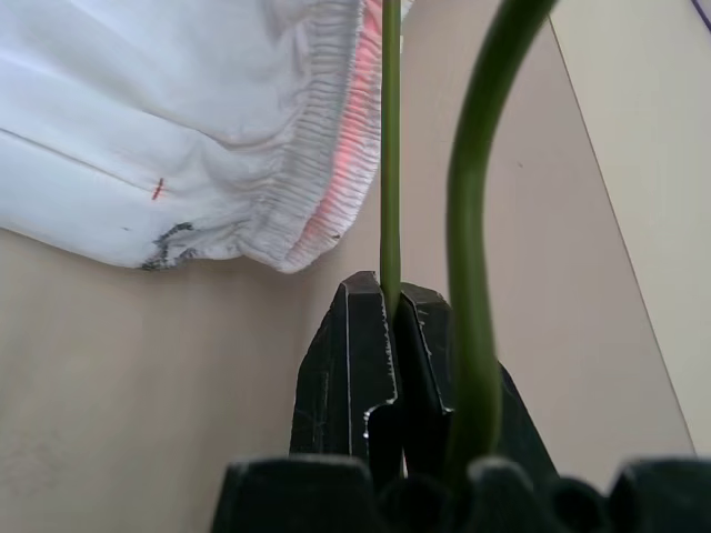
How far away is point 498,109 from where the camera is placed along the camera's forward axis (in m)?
0.066

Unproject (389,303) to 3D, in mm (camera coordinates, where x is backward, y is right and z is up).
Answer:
(-77, 6, -7)

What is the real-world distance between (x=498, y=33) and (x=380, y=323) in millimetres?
47

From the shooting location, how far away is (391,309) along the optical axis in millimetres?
77

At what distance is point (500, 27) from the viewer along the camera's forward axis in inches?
2.55

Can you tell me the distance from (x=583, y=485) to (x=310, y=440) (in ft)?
0.109

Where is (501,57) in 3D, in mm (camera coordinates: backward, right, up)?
(-66, 22, 32)

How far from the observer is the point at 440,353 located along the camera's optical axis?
6.5 cm

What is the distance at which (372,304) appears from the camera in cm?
7.2

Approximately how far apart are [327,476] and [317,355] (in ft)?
0.074

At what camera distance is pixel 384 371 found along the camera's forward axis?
0.062 metres

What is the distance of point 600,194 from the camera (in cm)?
31.7

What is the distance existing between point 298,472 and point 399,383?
0.063 ft

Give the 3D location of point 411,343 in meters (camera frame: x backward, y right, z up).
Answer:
(-0.069, 0.009, -0.012)

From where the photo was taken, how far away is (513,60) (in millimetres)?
66

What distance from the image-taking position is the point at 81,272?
14.4 cm
